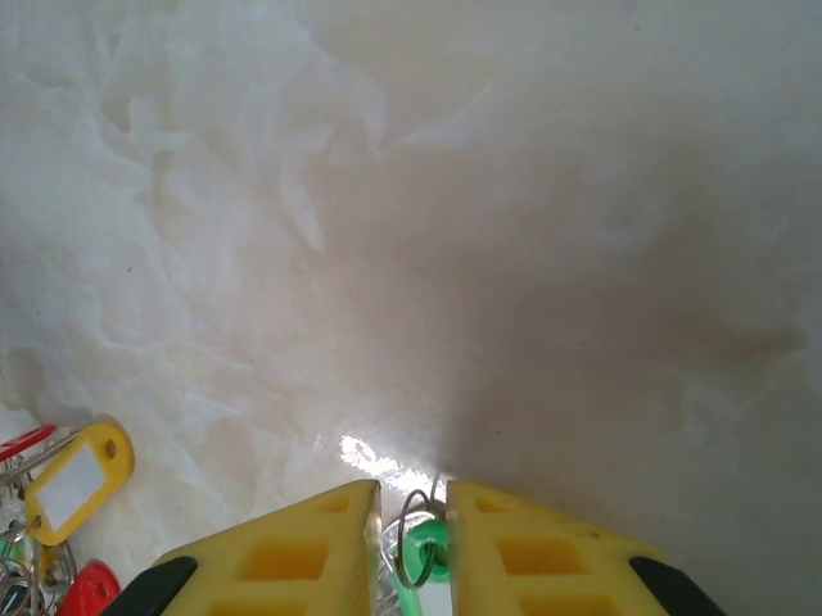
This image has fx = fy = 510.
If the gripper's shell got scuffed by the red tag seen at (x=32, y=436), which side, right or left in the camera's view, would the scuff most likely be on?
left
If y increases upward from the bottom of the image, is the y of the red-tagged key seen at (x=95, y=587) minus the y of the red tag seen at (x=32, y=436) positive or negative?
negative
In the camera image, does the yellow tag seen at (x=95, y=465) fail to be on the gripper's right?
yes
